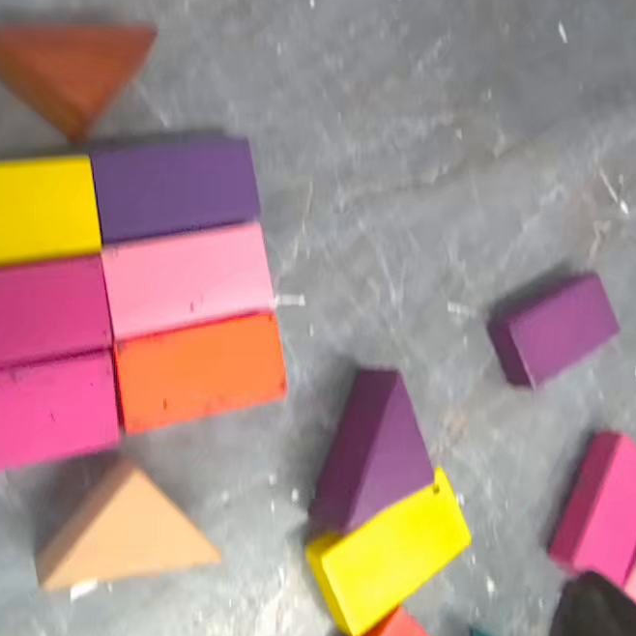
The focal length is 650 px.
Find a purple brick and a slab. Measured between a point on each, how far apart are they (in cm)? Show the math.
Purple brick: at (558, 327), depth ≈ 28.6 cm
Slab: at (190, 278), depth ≈ 23.0 cm
Gap in the image plane ≈ 15.9 cm
Depth gap = 28.6 − 23.0 = 5.6 cm
Total distance = √(gap in the image plane² + depth gap²) = √(15.9² + 5.6²) = 16.9 cm
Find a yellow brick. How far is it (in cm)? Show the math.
Pixel: (371, 563)
Edge pixels: (325, 595), (462, 516)
Size in the image = √((462 − 325)² + (595 − 516)²) = 158 px
Actual size ≈ 6.2 cm
Depth = focal length × actual size ÷ size in the image = 650 × 6.2 ÷ 158 = 25.5 cm
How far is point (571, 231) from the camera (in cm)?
31.6
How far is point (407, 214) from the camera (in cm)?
28.4
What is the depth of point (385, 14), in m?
0.296
